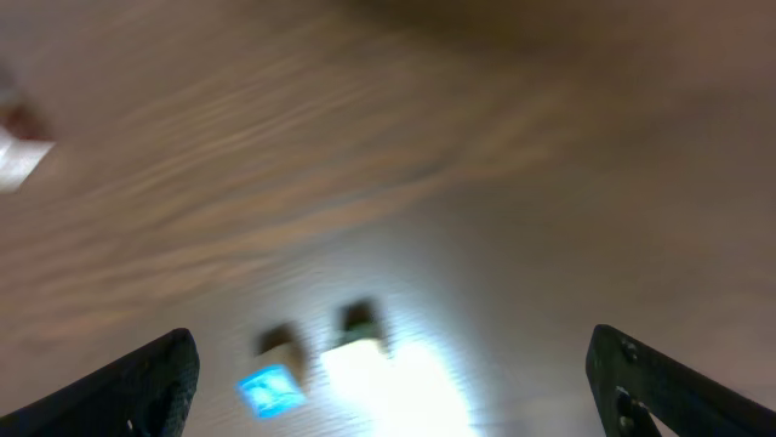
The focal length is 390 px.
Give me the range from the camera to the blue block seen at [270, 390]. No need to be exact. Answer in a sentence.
That's 0.25 m.
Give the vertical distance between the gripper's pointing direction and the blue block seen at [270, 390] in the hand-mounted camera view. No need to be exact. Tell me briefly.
Just 0.13 m down.
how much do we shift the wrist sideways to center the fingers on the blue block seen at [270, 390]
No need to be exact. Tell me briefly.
Close to 0.07 m left.
